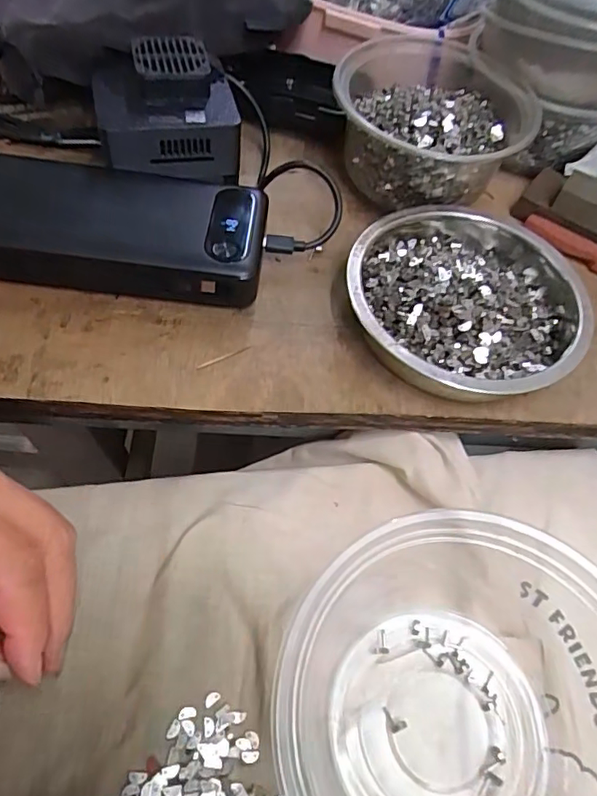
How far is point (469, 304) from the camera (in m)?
0.274
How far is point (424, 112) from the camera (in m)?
0.307
